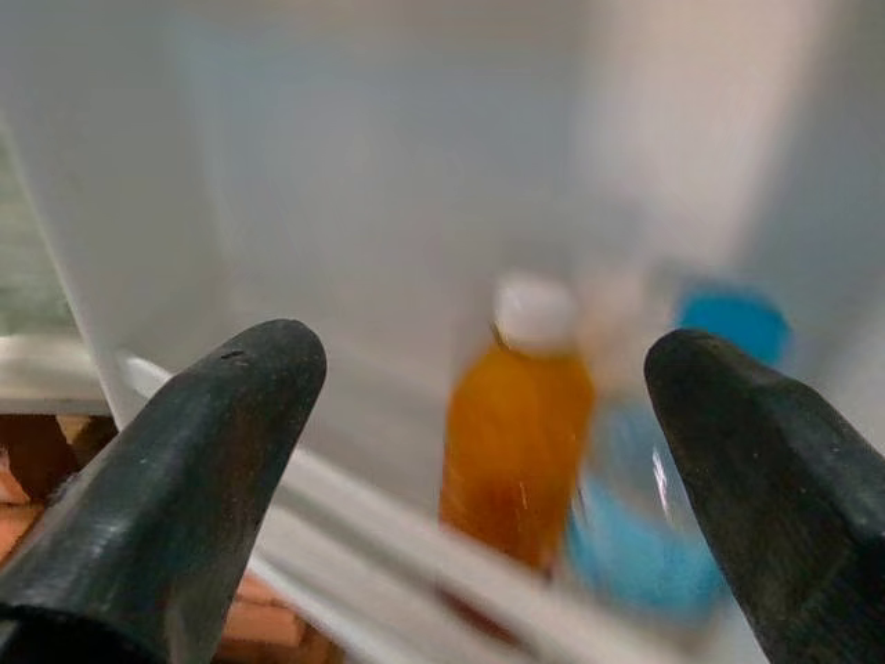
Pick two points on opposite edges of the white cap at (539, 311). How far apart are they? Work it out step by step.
Actual size: about 2.8 cm
Opposite edges: (495, 311), (577, 311)
Size in pixels = 577 - 495 = 82 px
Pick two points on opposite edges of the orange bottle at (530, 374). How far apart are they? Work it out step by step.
Actual size: about 10.5 cm
Opposite edges: (487, 544), (554, 281)
Size in pixels = sqrt((554 - 487)^2 + (544 - 281)^2) = 271 px
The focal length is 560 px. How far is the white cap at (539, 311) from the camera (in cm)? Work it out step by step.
Depth = focal length * actual size / size in pixels = 560 * 2.8 / 82 = 19.1 cm
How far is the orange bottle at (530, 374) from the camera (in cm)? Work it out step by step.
Depth = focal length * actual size / size in pixels = 560 * 10.5 / 271 = 21.7 cm
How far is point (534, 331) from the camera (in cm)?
19.2
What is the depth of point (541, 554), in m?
0.21
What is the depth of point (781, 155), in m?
0.16
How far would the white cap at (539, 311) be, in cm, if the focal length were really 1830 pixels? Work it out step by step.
Depth = focal length * actual size / size in pixels = 1830 * 2.8 / 82 = 62.5 cm
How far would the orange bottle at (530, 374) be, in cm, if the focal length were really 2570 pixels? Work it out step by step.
Depth = focal length * actual size / size in pixels = 2570 * 10.5 / 271 = 99.6 cm
